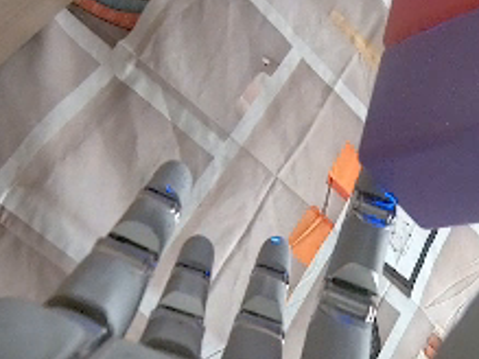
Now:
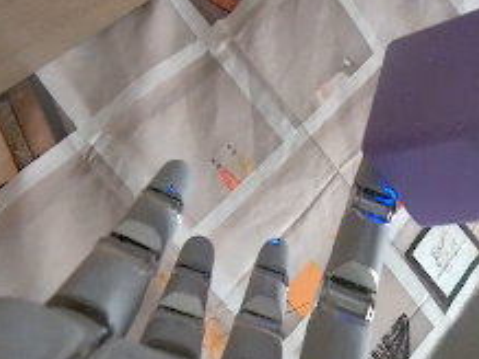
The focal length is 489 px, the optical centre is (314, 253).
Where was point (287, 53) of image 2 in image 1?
[201, 63]
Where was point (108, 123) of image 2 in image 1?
[16, 176]
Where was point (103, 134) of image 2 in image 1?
[13, 189]
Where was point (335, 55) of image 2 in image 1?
[252, 56]
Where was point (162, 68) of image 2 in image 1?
[67, 104]
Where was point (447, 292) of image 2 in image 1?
[407, 276]
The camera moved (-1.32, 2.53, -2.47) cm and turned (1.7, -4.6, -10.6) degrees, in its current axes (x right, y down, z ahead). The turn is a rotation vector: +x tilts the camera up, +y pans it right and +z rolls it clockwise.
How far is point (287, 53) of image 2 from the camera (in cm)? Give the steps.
Same point in image 1: (201, 63)
Lens distortion: small, but non-square pixels can throw off triangulation
Depth by eye ≈ 59.1 cm
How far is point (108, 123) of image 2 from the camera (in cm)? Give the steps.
Same point in image 1: (16, 176)
Lens distortion: small, but non-square pixels can throw off triangulation
Depth by eye ≈ 51.5 cm
